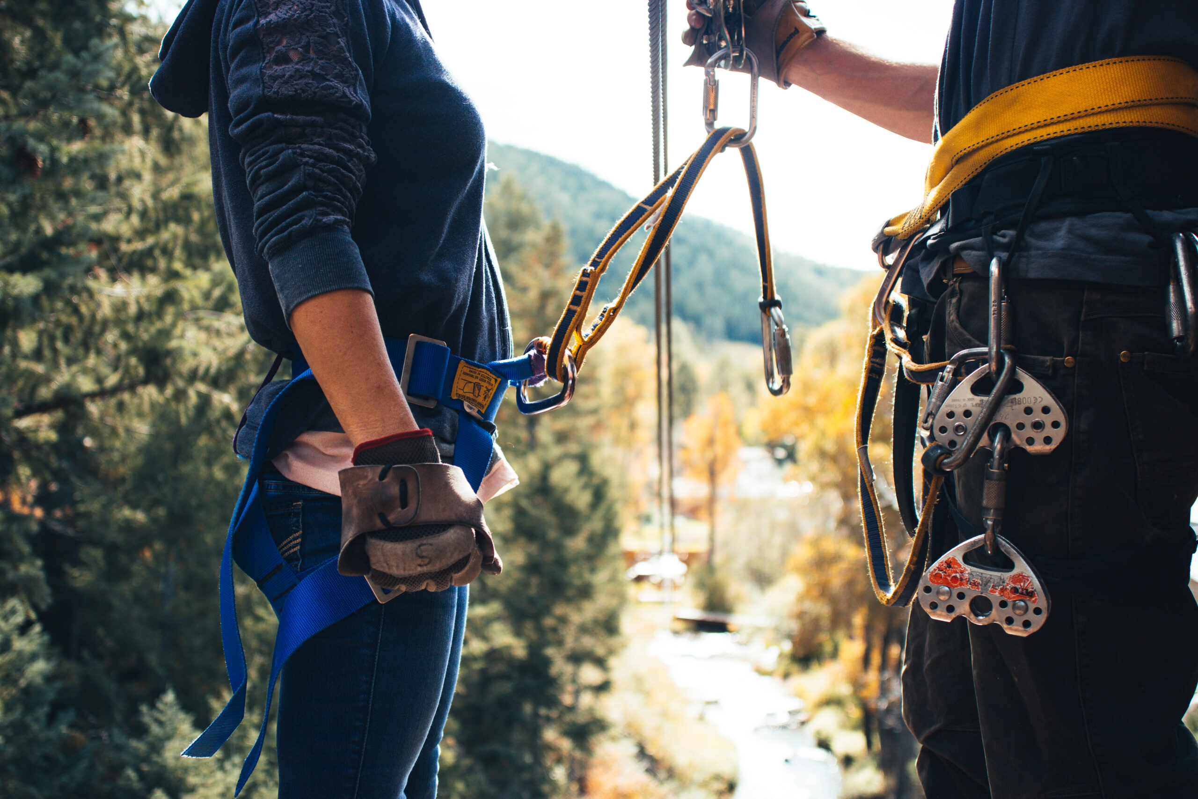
What's your best estimate of how long the screw-gate carabiner @ column 979, row 427 is? (in cm) No need to be exact.
Answer:
Measured along its longest side, the screw-gate carabiner @ column 979, row 427 is about 10 cm.
In terms of distance to the camera, which is greater: the steel carabiner @ column 715, row 96 or the screw-gate carabiner @ column 979, row 427?
Answer:
Seen from the camera, of the steel carabiner @ column 715, row 96 and the screw-gate carabiner @ column 979, row 427 the further one is the steel carabiner.
From the steel carabiner @ column 715, row 96, how far is the screw-gate carabiner @ column 979, row 427? (in cm) No need to be exact.
Answer:
The steel carabiner @ column 715, row 96 and the screw-gate carabiner @ column 979, row 427 sit about 41 cm from each other.
